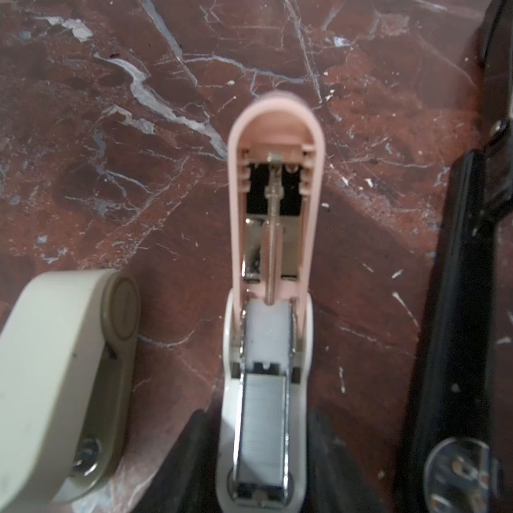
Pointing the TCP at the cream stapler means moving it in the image up.
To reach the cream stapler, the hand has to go left.
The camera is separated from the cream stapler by 73 mm.
